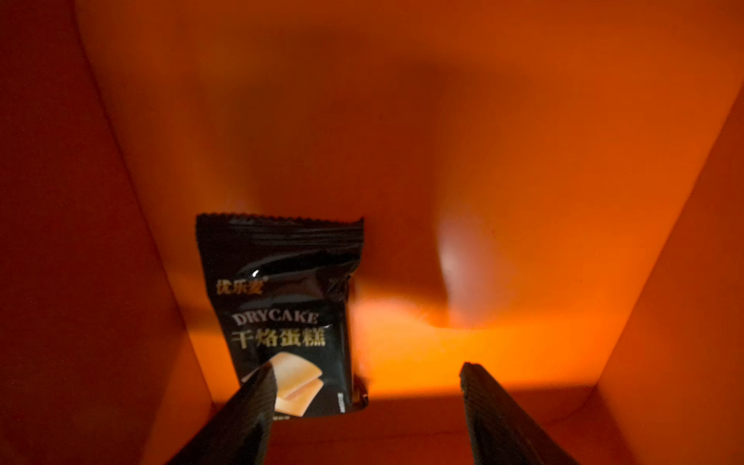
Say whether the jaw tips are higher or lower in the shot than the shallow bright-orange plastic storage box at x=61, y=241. Lower
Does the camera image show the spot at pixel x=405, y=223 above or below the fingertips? Above
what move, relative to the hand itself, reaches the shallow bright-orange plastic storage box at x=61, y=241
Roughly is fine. Left 68 mm, up 60 mm, back 12 mm
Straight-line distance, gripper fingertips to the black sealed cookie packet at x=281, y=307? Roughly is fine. 41 mm
